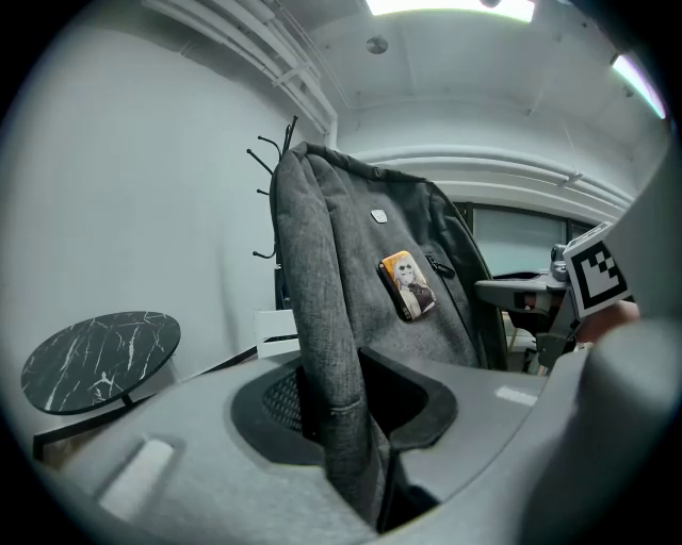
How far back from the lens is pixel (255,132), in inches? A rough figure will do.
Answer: 46 in
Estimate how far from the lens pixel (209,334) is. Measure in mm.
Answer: 1039 mm
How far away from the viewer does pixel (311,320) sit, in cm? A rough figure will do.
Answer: 8 cm
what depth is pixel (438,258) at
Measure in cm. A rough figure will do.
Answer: 19 cm
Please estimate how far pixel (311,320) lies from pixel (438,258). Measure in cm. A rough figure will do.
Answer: 18 cm
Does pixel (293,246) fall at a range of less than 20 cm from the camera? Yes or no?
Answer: Yes
